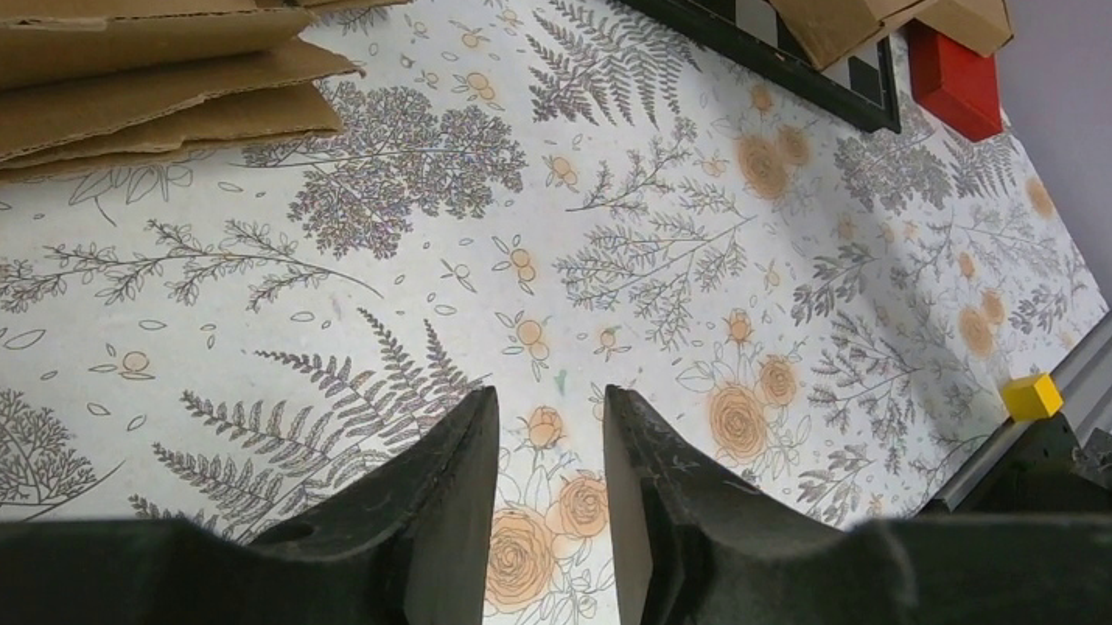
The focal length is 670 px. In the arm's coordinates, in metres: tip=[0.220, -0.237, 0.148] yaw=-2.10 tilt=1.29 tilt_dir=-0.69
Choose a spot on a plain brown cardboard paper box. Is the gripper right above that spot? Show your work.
Plain brown cardboard paper box: at (56, 24)
Going straight down, the gripper lands at: (385, 478)
Gap right in the image ≈ -0.118 m
Gap up in the image ≈ 0.092 m
Image right, in the arm's axes = (cos(yaw), sin(yaw)) = (cos(-2.10), sin(-2.10)) = (-0.505, -0.863)
Image up, in the arm's axes = (-sin(yaw), cos(yaw)) = (0.863, -0.505)
Move = gap right * image right + gap up * image up = -0.118 * (-0.505, -0.863) + 0.092 * (0.863, -0.505) = (0.139, 0.055) m
Target = tip + move = (0.220, -0.237) + (0.139, 0.055) = (0.359, -0.182) m
Length of the move = sqrt(0.139^2 + 0.055^2) = 0.149 m
Lined up (within 0.02 m)? 0.149 >= 0.02, so no
